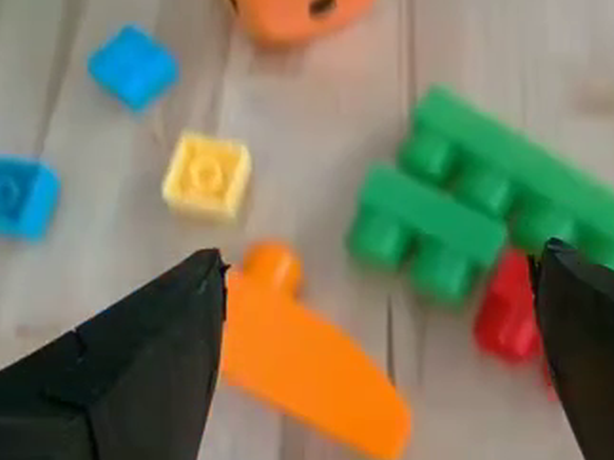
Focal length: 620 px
Distance from the claw tips to the bricks is estimated at 17.6 cm.
For the jaws to reach the cone, they need to travel 2.0 cm left, 9.4 cm down and 10.0 cm forward.
